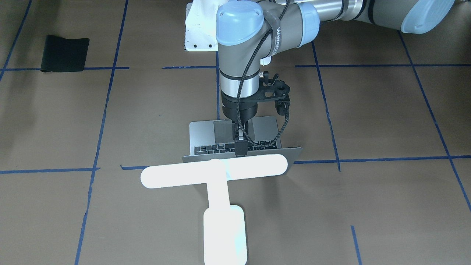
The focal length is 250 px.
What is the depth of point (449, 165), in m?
0.878
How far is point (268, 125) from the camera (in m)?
0.891
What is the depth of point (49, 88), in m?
0.927
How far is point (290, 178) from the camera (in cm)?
82.8
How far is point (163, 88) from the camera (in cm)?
94.8
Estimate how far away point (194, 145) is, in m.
0.851
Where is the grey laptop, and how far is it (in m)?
(211, 140), 0.861 m
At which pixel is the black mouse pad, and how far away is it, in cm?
(60, 55), 98.2 cm
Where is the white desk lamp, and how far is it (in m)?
(225, 225), 0.435 m
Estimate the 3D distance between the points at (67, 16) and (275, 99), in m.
1.070
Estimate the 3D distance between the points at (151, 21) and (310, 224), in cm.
100.2
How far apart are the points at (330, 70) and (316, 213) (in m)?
0.564
